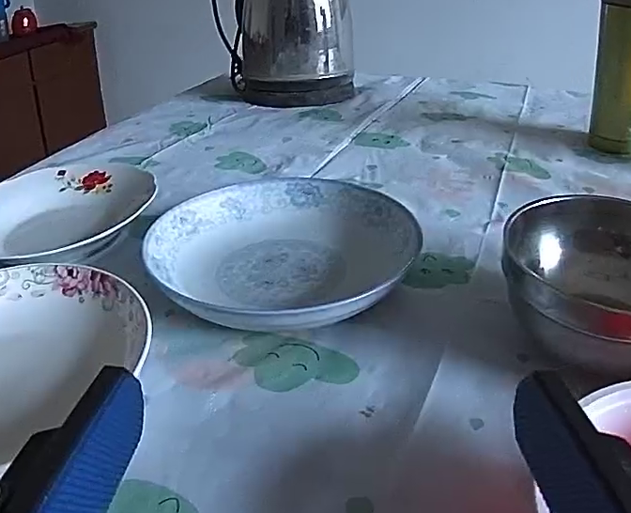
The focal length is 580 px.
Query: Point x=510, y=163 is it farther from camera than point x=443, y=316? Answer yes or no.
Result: yes
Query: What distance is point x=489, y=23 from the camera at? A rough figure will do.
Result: approx. 69 in
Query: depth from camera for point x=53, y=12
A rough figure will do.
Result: approx. 96 in
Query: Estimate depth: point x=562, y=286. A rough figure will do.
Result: approx. 12 in
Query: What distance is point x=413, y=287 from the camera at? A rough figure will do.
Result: approx. 14 in
